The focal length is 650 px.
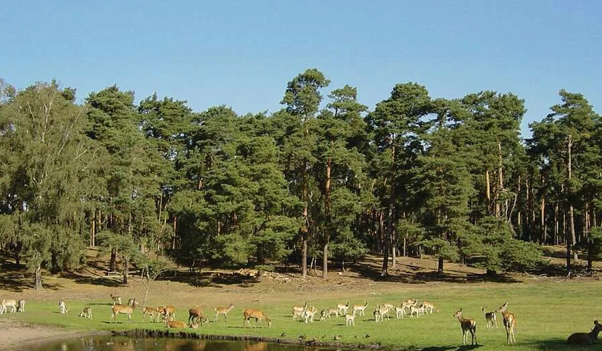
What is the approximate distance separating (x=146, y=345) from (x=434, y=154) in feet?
136

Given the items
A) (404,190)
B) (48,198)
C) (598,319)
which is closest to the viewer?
(598,319)

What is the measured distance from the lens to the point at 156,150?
225ft

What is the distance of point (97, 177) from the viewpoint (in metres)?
54.5

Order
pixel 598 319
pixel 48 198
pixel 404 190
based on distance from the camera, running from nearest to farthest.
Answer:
pixel 598 319, pixel 48 198, pixel 404 190

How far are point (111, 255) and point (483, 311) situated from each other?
4075 cm

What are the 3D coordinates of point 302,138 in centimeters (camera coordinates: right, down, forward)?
(16, -358, 6328)

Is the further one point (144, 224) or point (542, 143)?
point (542, 143)

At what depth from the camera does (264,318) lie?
35942 mm

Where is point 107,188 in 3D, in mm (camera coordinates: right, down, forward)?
(-17517, 1195, 59195)

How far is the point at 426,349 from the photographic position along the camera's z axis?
2635cm

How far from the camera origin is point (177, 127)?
3019 inches

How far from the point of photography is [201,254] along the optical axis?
6099cm

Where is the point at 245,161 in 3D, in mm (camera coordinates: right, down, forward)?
(-5275, -1328, 62449)

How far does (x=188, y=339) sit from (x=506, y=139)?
50269 mm

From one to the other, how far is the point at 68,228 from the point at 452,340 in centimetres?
3637

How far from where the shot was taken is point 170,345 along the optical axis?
30919 mm

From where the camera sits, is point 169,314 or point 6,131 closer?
point 169,314

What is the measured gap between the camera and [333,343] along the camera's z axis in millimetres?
29352

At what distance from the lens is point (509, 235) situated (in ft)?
205

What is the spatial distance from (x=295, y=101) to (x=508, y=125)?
25.6 m

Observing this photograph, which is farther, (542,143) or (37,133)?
(542,143)

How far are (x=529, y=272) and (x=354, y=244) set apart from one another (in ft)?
59.2
